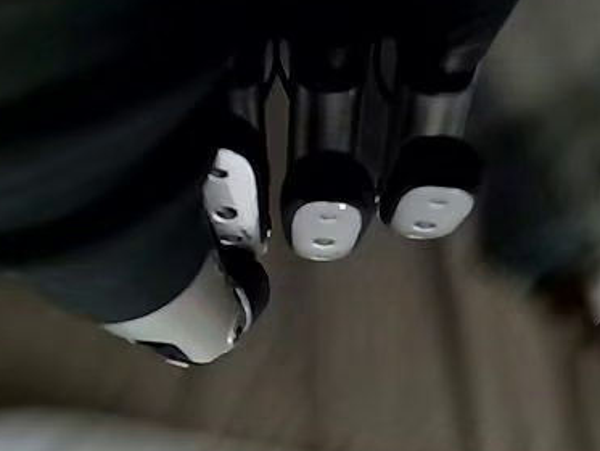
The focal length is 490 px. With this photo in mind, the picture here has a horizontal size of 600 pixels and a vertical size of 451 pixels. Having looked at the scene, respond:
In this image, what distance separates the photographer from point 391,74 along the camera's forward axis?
0.332 ft

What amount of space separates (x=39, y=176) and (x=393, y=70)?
0.069 meters

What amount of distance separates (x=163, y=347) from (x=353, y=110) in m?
0.063

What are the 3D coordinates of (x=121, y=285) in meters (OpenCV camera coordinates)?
(-0.029, 0.010, 0.077)

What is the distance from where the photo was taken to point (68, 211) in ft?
0.210

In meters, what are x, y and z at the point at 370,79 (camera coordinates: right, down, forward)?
(0.014, -0.028, 0.101)

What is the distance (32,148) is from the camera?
0.055m

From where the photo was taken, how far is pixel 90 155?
60 mm

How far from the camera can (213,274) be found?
3.73 inches

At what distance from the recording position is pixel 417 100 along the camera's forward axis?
0.333ft

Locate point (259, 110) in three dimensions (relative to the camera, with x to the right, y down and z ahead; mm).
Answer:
(-8, -23, 104)

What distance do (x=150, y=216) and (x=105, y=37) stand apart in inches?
0.94

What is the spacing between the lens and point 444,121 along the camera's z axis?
103mm

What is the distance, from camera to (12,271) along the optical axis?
0.066 m

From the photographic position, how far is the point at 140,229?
0.230ft
